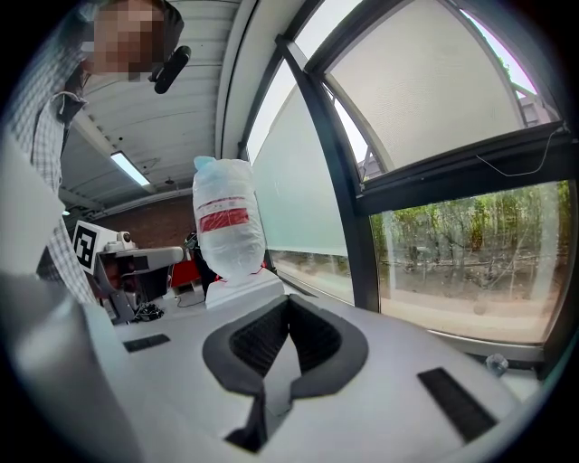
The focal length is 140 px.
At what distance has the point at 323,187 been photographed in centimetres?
79.3

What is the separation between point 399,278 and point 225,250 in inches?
29.71

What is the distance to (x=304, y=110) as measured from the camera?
72.3 centimetres

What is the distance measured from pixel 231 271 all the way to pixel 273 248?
55.51 inches

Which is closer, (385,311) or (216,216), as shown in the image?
(216,216)

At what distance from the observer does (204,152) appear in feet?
7.314

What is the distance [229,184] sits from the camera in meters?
0.444

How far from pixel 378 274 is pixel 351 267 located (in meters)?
0.166

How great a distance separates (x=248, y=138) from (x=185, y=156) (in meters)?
1.439

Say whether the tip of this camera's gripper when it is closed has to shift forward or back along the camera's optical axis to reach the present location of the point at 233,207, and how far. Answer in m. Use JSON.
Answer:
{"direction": "forward", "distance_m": 0.343}

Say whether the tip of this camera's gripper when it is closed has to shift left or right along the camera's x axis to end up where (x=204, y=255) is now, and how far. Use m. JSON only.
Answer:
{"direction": "left", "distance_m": 0.322}

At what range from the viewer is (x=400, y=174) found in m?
0.360

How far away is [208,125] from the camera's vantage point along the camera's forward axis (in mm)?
1630

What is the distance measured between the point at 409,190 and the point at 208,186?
2.242 ft

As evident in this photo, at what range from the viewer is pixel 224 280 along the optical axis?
0.497m

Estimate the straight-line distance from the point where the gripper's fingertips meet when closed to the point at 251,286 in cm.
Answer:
39.5

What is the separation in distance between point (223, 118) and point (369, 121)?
1.882m

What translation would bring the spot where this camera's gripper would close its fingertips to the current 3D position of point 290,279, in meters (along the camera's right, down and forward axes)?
(0.025, 0.500, 1.345)

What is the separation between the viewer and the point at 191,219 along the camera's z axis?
2993 mm

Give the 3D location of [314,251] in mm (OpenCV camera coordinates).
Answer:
(196, 172, 1045)

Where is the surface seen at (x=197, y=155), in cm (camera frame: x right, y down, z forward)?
(-184.3, -148.9, 225.3)

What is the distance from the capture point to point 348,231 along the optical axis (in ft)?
1.868

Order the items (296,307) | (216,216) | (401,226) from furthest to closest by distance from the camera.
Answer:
(401,226)
(216,216)
(296,307)

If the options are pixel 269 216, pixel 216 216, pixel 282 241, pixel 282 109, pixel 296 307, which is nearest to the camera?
pixel 296 307

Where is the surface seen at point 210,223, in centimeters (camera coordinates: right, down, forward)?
(-26.9, -2.0, 42.8)

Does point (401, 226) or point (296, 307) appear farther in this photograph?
point (401, 226)

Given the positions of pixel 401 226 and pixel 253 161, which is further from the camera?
pixel 253 161
